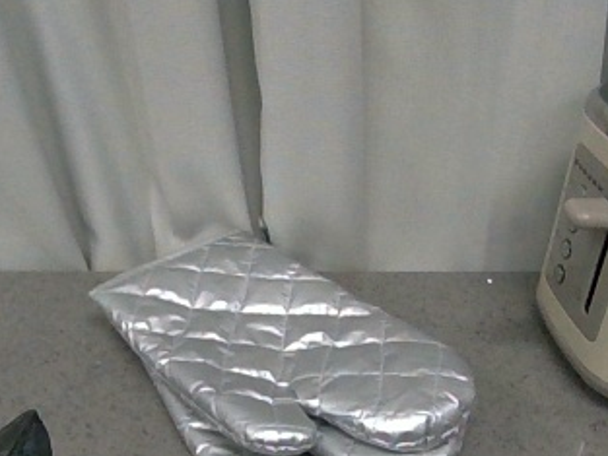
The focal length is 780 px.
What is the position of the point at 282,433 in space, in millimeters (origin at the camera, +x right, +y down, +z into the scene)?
(-12, 117, 432)

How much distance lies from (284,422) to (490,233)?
0.985ft

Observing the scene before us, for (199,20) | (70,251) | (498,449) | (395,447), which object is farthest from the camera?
(70,251)

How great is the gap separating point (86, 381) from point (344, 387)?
189mm

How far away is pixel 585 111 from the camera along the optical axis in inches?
20.81

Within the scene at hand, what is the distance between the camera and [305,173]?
622 mm

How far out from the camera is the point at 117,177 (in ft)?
2.117

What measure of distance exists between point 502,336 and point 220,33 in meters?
0.312

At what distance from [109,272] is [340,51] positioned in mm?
275

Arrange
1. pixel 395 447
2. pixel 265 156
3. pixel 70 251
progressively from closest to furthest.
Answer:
pixel 395 447 < pixel 265 156 < pixel 70 251

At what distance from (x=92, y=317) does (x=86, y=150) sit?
13.4cm

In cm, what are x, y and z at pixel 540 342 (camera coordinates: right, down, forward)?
(18.3, 8.9, 59.6)

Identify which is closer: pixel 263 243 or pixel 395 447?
pixel 395 447

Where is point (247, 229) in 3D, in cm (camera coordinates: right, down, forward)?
(-4.8, 0.2, 65.9)

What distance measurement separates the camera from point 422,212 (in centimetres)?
65.6

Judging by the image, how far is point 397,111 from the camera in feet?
2.009

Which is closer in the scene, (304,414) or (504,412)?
(304,414)

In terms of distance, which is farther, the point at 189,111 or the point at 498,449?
the point at 189,111

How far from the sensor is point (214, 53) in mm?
578

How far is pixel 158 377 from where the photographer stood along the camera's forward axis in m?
0.513

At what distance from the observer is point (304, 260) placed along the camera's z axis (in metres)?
0.671

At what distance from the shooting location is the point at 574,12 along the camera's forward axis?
56.6 cm

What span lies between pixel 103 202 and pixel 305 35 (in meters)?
0.224
